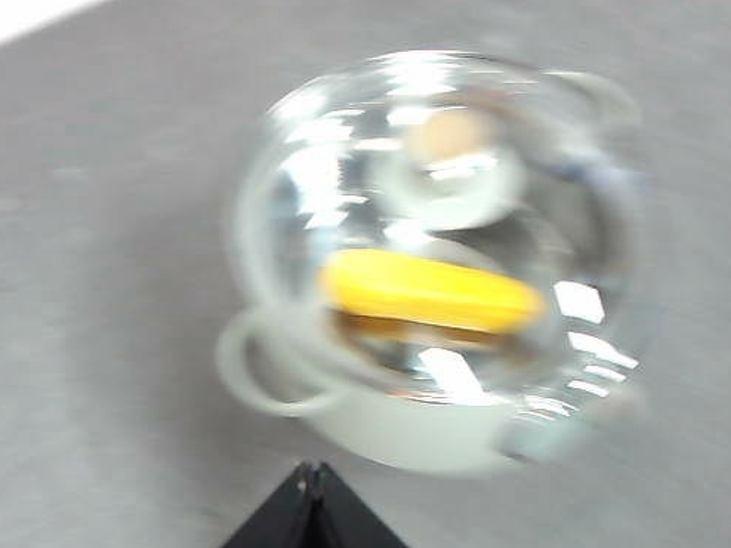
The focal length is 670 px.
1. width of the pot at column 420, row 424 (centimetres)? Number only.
22.1
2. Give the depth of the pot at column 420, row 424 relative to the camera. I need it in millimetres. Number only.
363
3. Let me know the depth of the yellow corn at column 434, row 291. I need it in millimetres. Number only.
418
